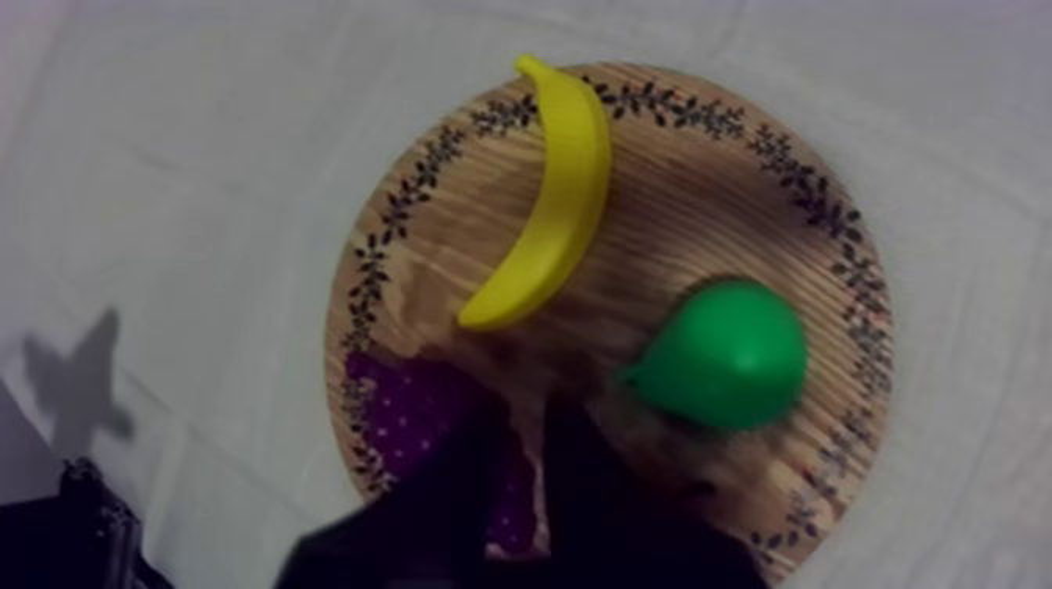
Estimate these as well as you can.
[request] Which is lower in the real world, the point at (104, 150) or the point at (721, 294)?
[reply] The point at (104, 150)
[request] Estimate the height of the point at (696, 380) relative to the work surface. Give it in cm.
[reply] 4.7 cm
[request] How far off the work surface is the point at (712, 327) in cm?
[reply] 5.4 cm
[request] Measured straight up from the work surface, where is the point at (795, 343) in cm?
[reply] 4.7 cm
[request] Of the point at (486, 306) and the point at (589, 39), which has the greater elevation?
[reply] The point at (486, 306)
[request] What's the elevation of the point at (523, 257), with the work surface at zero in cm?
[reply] 3.2 cm
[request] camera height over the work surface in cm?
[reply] 31.0 cm
